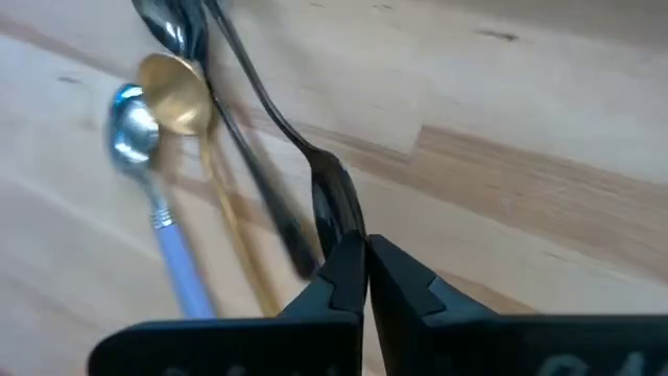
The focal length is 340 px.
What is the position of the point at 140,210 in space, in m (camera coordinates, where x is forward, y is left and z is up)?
(0.185, 0.111, -0.013)

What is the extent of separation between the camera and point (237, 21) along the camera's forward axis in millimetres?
157

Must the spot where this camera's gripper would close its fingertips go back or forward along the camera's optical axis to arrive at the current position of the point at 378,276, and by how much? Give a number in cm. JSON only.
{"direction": "back", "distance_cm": 2.4}

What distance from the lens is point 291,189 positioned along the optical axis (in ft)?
0.51

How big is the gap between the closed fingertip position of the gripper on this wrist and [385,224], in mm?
35

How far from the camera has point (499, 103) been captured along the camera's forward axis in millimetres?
126

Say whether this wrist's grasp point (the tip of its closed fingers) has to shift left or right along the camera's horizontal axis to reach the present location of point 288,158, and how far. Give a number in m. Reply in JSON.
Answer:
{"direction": "left", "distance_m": 0.034}

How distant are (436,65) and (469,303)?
0.10 meters

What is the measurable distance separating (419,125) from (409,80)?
1.8 cm

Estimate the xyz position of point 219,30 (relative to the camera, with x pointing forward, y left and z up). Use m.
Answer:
(0.158, 0.057, 0.074)

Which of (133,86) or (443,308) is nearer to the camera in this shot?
(443,308)

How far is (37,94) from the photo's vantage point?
8.04 inches

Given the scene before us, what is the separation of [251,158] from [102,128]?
0.325 feet

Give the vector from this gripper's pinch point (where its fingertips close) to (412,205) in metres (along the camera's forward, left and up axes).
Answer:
(0.029, -0.019, 0.011)

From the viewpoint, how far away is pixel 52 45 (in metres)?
0.20

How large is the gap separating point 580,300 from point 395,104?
101mm

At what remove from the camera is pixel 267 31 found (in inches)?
5.99

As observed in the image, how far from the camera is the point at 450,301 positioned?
0.208 ft

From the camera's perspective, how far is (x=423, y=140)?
13.5 centimetres

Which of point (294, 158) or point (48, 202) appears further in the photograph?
point (48, 202)

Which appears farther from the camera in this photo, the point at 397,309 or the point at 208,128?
the point at 208,128

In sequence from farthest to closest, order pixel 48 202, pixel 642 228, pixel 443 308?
pixel 48 202 → pixel 642 228 → pixel 443 308

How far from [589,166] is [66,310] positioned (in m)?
0.29

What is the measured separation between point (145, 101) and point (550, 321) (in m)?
0.18

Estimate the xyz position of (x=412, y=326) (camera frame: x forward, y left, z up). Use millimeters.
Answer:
(63, -13, -26)

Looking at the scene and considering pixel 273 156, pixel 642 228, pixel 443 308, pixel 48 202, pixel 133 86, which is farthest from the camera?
pixel 48 202

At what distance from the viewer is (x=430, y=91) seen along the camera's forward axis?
13.3 cm
